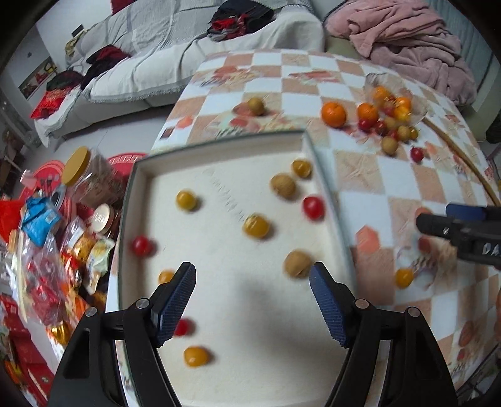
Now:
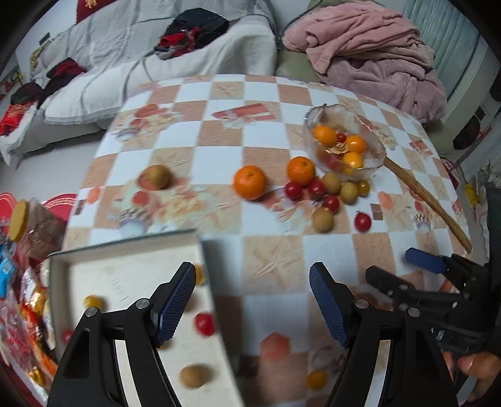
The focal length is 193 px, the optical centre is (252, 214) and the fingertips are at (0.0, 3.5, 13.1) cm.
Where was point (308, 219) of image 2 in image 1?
[378, 146]
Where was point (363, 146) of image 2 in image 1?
[409, 104]
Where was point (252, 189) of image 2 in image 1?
[337, 117]
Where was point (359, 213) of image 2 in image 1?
[413, 147]
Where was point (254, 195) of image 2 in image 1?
[337, 122]
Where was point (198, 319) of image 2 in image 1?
[307, 202]
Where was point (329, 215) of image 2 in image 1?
[394, 141]
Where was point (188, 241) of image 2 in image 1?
[293, 146]
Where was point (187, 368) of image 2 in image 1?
[292, 255]
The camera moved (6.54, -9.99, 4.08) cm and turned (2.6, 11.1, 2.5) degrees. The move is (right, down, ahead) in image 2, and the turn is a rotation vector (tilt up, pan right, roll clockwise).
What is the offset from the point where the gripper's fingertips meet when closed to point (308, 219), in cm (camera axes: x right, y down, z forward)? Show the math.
In image 1: (378, 146)
Lens distortion: too large to triangulate
Depth by eye ≈ 21.9 cm
Right of the camera = (x − centre x) × depth ÷ focal length = (308 − 252) × 21.9 ÷ 193 = 6.4 cm
Down from the camera = (y − centre y) × depth ÷ focal length = (219 − 214) × 21.9 ÷ 193 = 0.6 cm
Offset = (right, down, depth) − fingertips = (6.4, 0.6, 21.9) − (0.0, 3.5, 13.1) = (6.4, -2.9, 8.8) cm
If I closed now, would that point be between the fingertips? no
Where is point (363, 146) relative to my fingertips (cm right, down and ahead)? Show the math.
In image 1: (409, 104)
Lens distortion: too large to triangulate
Depth by eye ≈ 24.2 cm
Right of the camera ≈ 16.5 cm
Down from the camera ≈ -10.2 cm
Offset = (right, down, depth) − fingertips = (16.5, -10.2, 24.2) − (0.0, 3.5, 13.1) = (16.5, -13.7, 11.1) cm
If I closed now, would that point be between the fingertips? no
